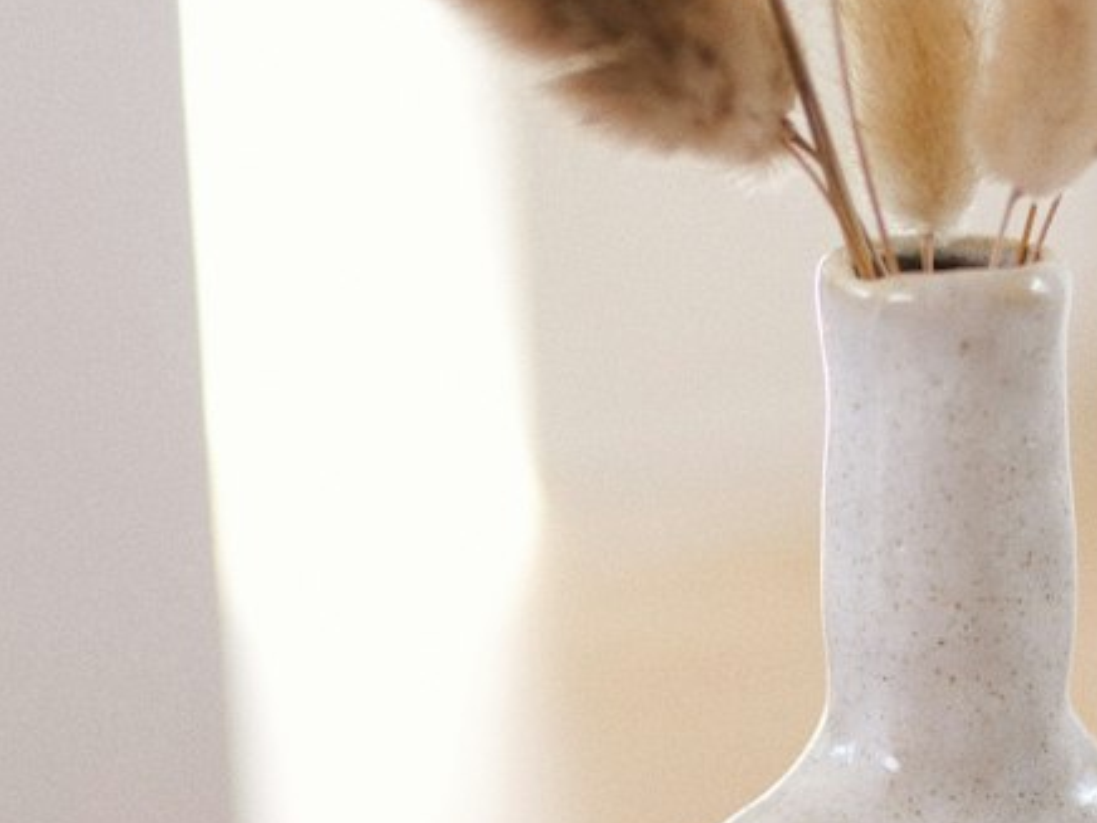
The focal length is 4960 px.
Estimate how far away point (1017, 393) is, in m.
0.52
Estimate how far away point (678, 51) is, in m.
0.49
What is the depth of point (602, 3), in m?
0.48
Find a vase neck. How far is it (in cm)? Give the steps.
Position in the image: (947, 517)
Opposite edges: (947, 270), (947, 776)
Size in pixels = 776 − 270 = 506 px
True size ≈ 5.3 cm
Distance from the camera = focal length × true size / size in pixels = 4960 × 5.3 / 506 = 52.0 cm
